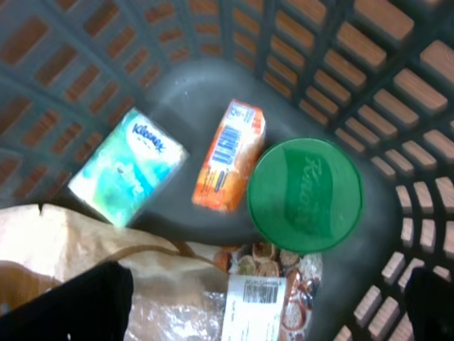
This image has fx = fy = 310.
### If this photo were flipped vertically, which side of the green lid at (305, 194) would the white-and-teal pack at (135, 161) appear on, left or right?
left

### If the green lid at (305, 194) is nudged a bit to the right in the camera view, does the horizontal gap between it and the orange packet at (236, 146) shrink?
no

